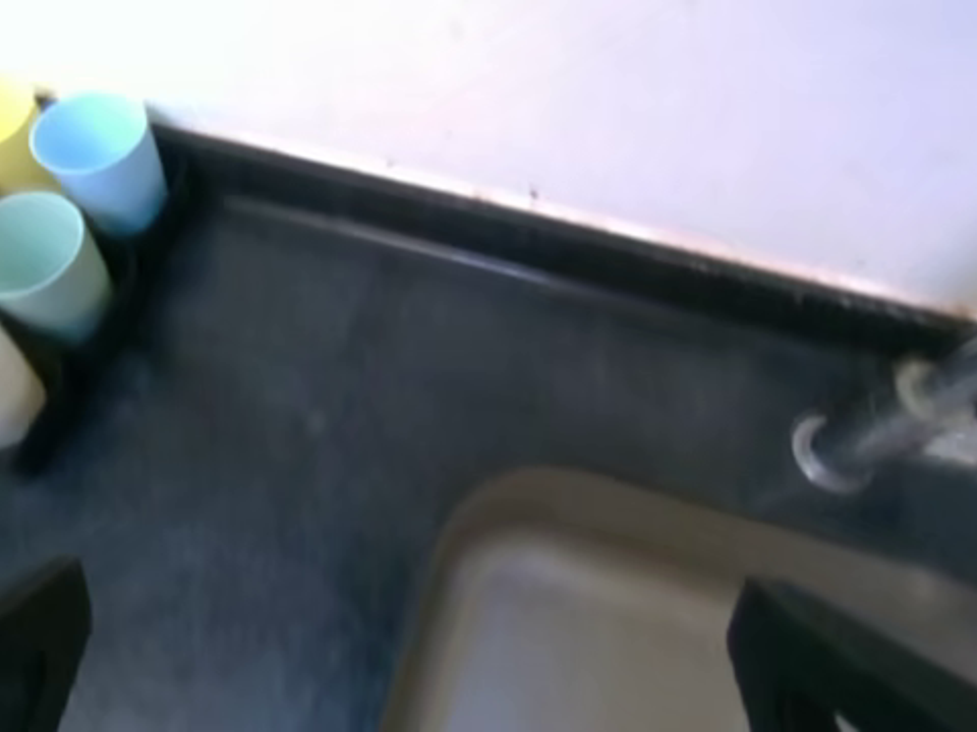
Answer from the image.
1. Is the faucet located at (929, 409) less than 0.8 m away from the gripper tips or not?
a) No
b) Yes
b
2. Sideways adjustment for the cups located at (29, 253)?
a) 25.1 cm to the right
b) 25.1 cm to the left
b
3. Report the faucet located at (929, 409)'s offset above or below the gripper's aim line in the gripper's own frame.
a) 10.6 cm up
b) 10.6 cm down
b
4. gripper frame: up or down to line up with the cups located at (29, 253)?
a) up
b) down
b
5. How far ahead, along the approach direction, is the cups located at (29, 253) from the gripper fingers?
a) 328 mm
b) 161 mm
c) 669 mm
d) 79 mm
a
